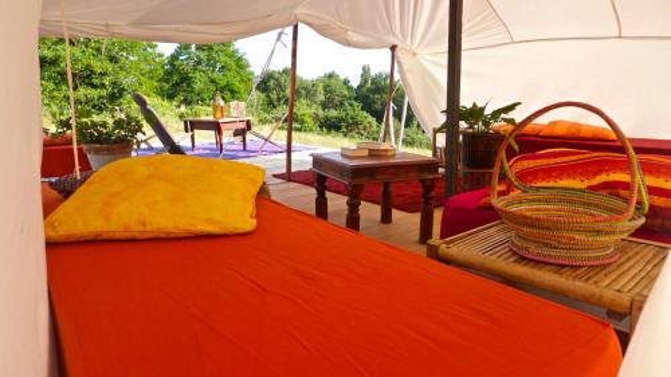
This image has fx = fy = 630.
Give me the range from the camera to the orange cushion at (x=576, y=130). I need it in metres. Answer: 2.983 m
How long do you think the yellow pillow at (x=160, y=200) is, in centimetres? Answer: 56.9 cm
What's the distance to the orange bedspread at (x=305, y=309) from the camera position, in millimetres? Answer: 1255 mm
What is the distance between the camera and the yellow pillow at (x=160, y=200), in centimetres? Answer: 163.7 cm
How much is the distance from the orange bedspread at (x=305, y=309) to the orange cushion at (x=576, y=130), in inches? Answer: 85.4 in
